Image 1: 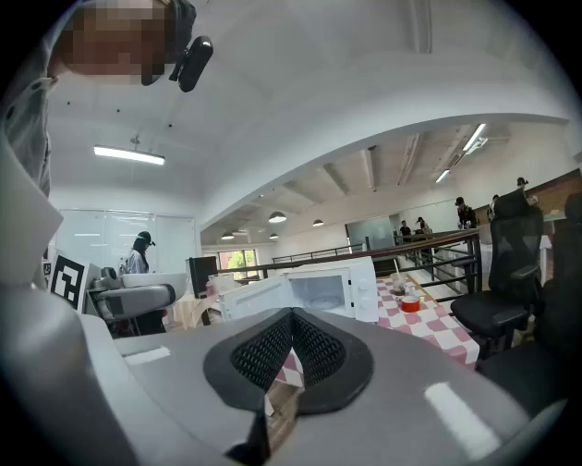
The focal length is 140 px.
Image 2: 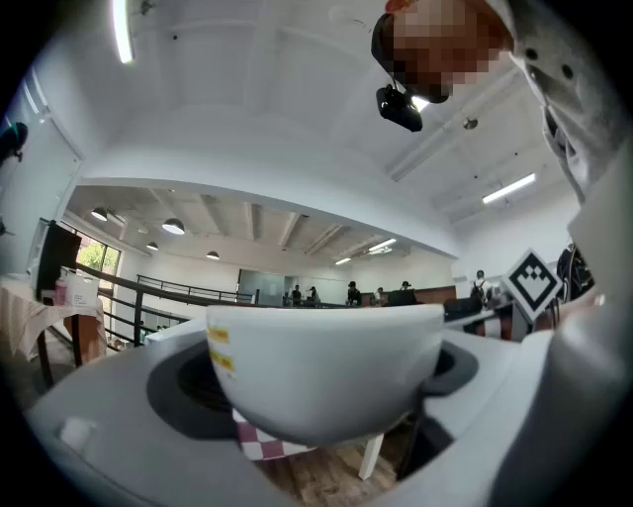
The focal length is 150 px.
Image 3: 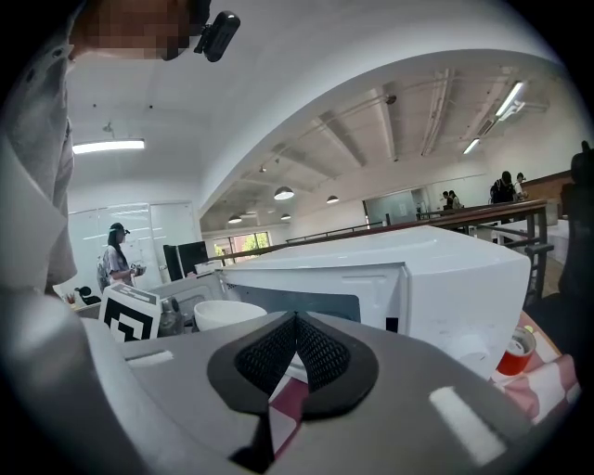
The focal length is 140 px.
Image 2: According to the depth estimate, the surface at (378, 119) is 1.84m from the camera.
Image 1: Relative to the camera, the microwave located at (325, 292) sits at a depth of 0.88m.
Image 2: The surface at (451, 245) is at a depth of 3.40m.
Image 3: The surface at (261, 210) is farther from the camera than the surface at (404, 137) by 2.34m.
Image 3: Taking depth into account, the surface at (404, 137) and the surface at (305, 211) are 4.99m apart.
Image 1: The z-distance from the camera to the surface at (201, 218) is 3.52m.
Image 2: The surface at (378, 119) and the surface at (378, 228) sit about 1.82m from each other.
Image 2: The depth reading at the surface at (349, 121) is 1.95m.
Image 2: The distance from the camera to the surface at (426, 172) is 2.59m.
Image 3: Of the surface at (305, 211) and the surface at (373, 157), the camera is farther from the surface at (305, 211).
